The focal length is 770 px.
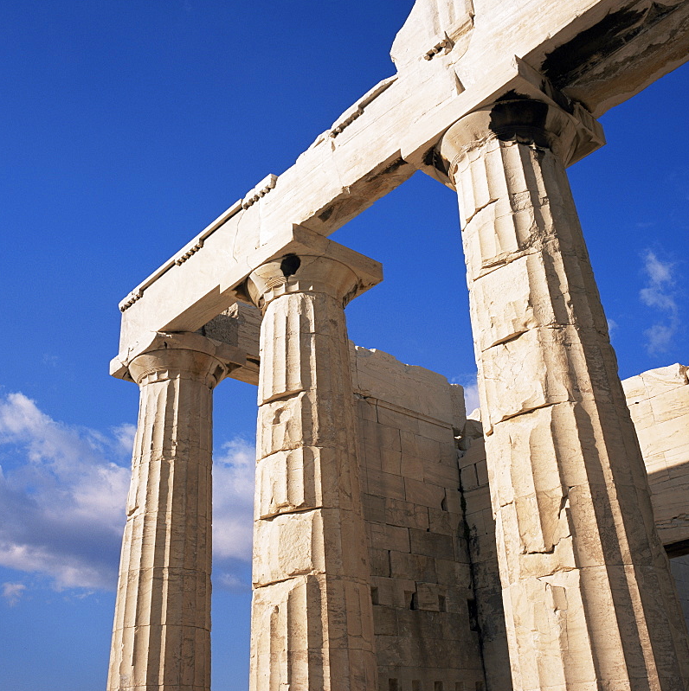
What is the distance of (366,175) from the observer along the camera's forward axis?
34.0 ft

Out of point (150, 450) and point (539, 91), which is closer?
point (539, 91)

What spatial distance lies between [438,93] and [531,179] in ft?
6.52

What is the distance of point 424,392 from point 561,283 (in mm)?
10055

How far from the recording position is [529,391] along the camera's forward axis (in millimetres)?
7241

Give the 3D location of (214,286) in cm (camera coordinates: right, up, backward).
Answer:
(-216, 97, -1272)

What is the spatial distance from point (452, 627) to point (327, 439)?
23.2 ft

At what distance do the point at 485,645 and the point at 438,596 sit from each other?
1.46 m

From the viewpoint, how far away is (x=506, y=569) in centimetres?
695

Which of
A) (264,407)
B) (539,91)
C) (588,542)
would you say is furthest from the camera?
(264,407)

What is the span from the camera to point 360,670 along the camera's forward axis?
888cm

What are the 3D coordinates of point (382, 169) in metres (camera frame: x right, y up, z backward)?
(0.50, 2.35, -10.24)

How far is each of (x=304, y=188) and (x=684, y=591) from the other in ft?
38.6

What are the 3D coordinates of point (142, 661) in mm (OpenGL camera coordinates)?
(-3013, -4708, -11400)

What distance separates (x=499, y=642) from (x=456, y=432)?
476 cm

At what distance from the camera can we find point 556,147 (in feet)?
29.3

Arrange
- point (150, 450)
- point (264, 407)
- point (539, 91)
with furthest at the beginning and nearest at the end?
point (150, 450) > point (264, 407) > point (539, 91)

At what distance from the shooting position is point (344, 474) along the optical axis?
33.1 feet

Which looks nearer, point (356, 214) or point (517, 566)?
point (517, 566)

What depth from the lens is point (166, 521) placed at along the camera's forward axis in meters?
12.5

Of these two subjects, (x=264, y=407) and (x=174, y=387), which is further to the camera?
(x=174, y=387)

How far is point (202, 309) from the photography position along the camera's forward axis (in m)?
13.2

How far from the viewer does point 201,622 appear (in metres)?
12.2
